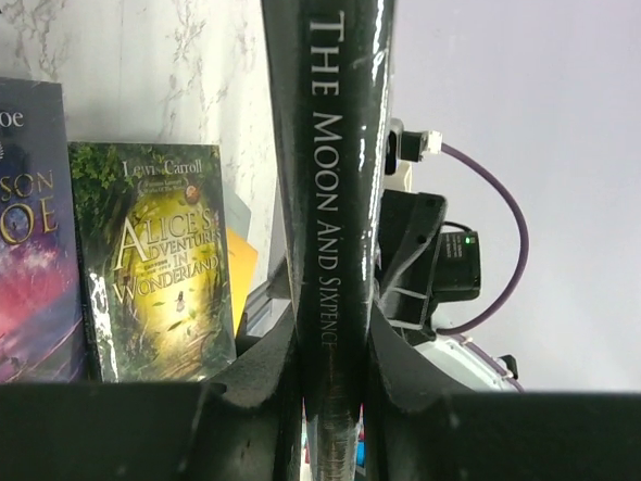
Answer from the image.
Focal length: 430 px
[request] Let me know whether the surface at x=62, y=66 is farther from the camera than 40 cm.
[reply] No
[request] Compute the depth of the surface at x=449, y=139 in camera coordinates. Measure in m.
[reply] I'd say 0.827 m.
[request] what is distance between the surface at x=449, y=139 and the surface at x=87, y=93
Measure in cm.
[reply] 68.2 cm
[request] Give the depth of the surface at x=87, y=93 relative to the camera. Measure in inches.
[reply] It's roughly 11.4 in from the lens.
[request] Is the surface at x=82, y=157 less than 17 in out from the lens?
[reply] Yes
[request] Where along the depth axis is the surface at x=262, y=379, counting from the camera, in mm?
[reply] The depth is 79 mm.
